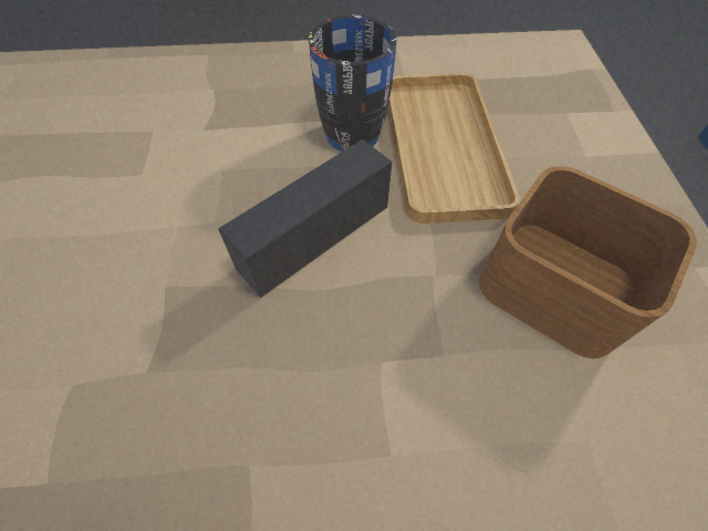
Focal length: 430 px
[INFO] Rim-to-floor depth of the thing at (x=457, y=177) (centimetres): 1.0
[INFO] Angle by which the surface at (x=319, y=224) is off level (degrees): 90
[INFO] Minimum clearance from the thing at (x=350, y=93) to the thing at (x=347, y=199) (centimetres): 3.0
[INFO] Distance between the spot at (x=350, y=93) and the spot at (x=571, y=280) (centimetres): 19.2
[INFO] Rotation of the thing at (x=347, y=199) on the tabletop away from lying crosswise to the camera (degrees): 42
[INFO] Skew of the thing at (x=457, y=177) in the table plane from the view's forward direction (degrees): 4
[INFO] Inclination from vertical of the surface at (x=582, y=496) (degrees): 90
